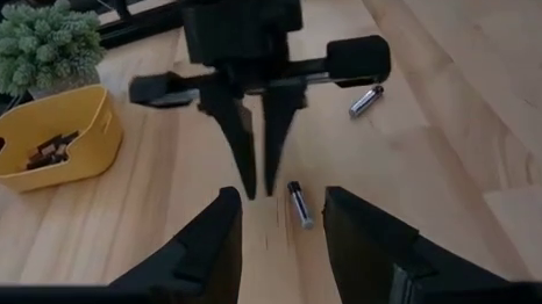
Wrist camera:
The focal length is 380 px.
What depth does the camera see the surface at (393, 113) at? 35.8 cm
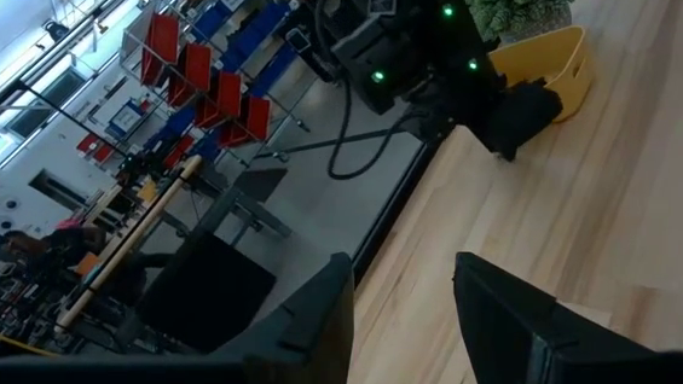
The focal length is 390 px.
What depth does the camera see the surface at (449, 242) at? 43.7 cm
